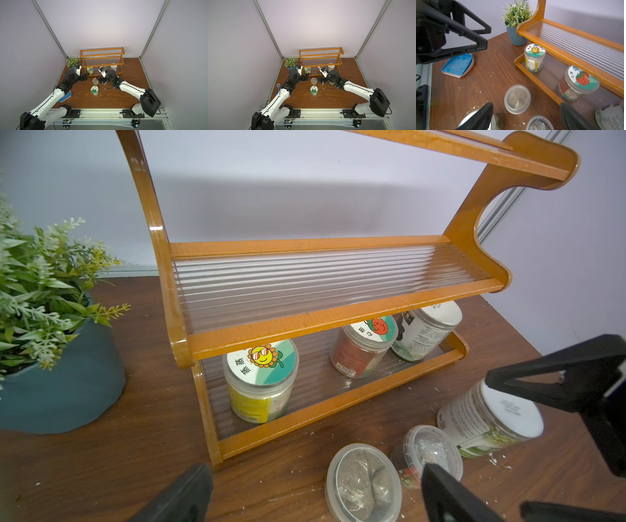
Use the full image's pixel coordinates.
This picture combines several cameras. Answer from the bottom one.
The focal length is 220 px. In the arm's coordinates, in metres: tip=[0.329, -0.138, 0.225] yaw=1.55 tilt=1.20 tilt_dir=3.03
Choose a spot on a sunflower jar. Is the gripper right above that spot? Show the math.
Sunflower jar: at (260, 381)
Where the gripper would land: (272, 518)
Offset right in the picture ~ -0.033 m
Offset up in the picture ~ 0.098 m
Picture right, in the arm's axes = (cos(yaw), sin(yaw)) = (cos(1.55), sin(1.55)) = (0.021, 1.000)
Picture up, in the arm's axes = (-sin(yaw), cos(yaw)) = (-1.000, 0.021)
Move = offset right * picture right + offset up * picture up = -0.033 * (0.021, 1.000) + 0.098 * (-1.000, 0.021) = (-0.099, -0.031) m
Target = tip + move = (0.329, -0.138) + (-0.099, -0.031) = (0.230, -0.169) m
Length of the move = sqrt((-0.099)**2 + (-0.031)**2) = 0.104 m
Lined up (within 0.02 m)? 0.104 >= 0.02, so no
